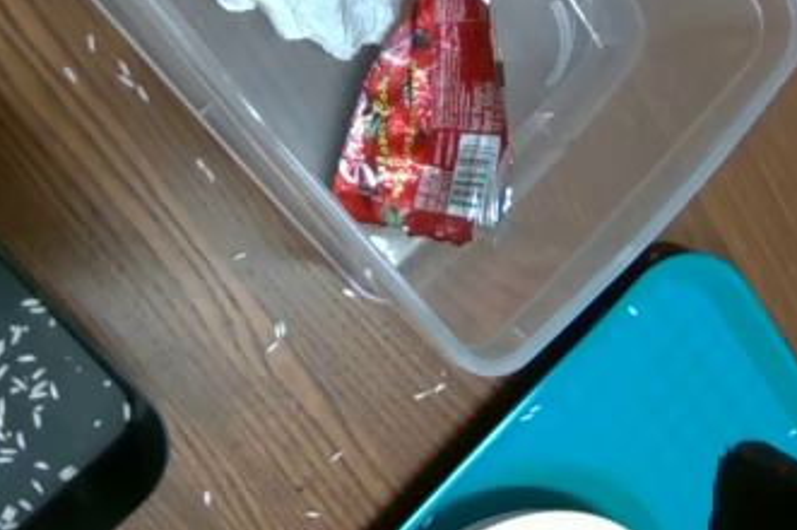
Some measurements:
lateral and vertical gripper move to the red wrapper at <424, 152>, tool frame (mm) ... right: 33, down: 51
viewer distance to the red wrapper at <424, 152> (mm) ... 314
